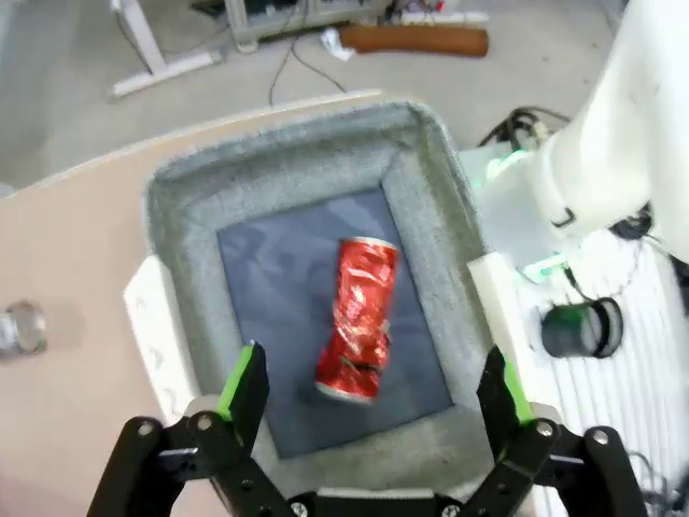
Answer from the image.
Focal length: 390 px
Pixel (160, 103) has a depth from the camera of 129.9 centimetres.
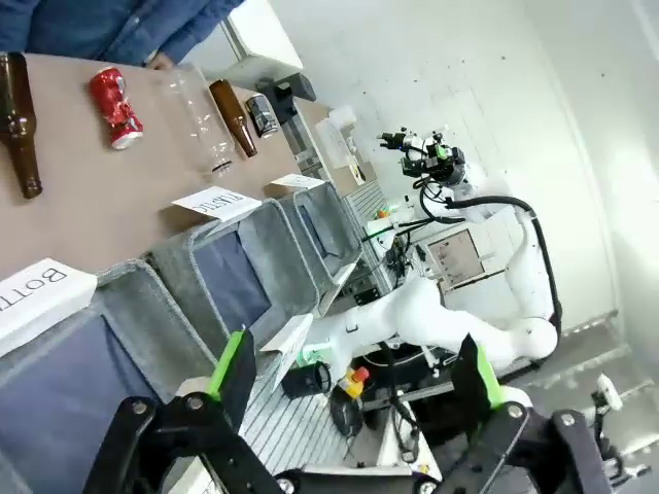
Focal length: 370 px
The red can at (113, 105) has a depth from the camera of 46.3 centimetres.
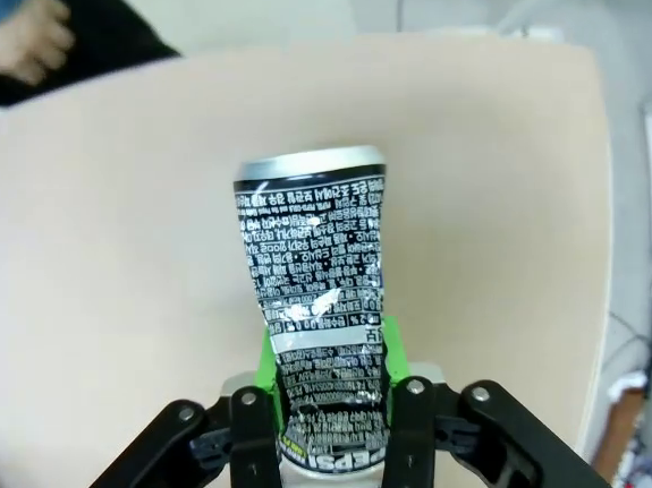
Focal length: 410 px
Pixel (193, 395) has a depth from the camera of 22.2 centimetres.
